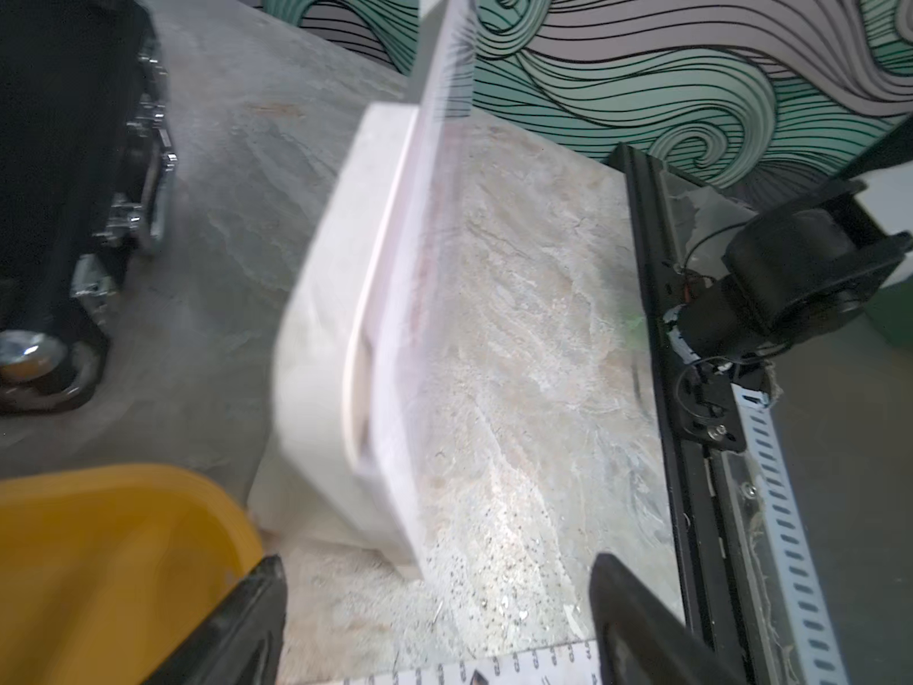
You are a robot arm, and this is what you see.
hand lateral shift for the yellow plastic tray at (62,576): 17.4 cm to the left
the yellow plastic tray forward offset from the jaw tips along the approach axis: 5.2 cm
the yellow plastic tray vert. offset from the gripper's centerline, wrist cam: 8.0 cm down
